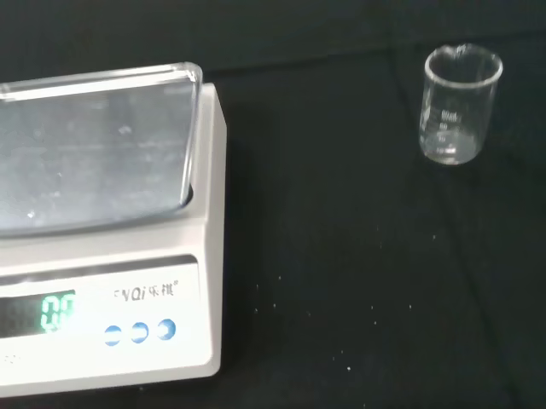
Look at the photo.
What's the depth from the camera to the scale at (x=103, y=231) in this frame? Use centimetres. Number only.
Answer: 33.4
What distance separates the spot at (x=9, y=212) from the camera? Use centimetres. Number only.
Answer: 34.0
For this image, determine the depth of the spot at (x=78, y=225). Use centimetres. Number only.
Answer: 32.7
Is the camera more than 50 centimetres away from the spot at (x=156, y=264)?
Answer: nope
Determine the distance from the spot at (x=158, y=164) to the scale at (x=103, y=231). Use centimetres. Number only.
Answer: 5.7
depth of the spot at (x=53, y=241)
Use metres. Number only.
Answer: 0.335
